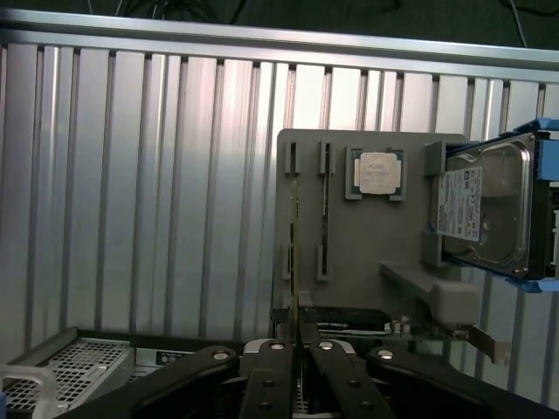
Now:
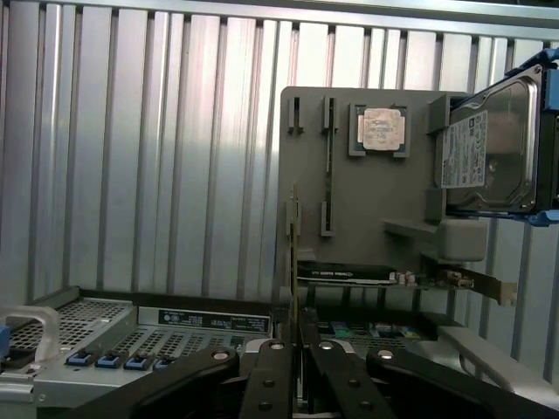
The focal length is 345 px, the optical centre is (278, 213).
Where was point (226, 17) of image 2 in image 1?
[223, 58]
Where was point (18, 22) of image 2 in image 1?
[17, 64]
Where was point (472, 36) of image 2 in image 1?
[468, 77]
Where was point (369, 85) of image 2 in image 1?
[366, 127]
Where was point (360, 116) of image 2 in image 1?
[356, 160]
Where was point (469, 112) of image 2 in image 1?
[464, 164]
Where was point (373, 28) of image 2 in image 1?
[369, 70]
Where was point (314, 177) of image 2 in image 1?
[311, 220]
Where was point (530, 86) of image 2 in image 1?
[523, 153]
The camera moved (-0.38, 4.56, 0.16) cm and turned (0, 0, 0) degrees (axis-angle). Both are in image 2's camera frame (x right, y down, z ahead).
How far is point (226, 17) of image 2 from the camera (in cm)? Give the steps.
Same point in image 1: (223, 58)
Lens distortion: small
Corrected for the turn = (223, 58) rotated by (0, 0, 0) degrees = (223, 58)
Parallax in y = 58 − 17 = 41 px
Pixels from centre = 58 − 213 = -155 px
Depth = (focal length × move down − pixels from centre × move ahead) ÷ parallax = (345 × 4.56 − (-155) × 0.16) ÷ 41 = (1573.2 − (-24.8)) ÷ 41 = 1598 ÷ 41 = 39.0 cm
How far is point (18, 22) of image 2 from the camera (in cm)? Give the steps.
Same point in image 1: (17, 64)
Lens distortion: small
Corrected for the turn = (17, 64) rotated by (0, 0, 0) degrees = (17, 64)
Parallax in y = 64 − 22 = 42 px
Pixels from centre = 64 − 213 = -149 px
Depth = (focal length × move down − pixels from centre × move ahead) ÷ parallax = (345 × 4.56 − (-149) × 0.16) ÷ 42 = (1573.2 − (-23.84)) ÷ 42 = 1597.04 ÷ 42 = 38.0 cm
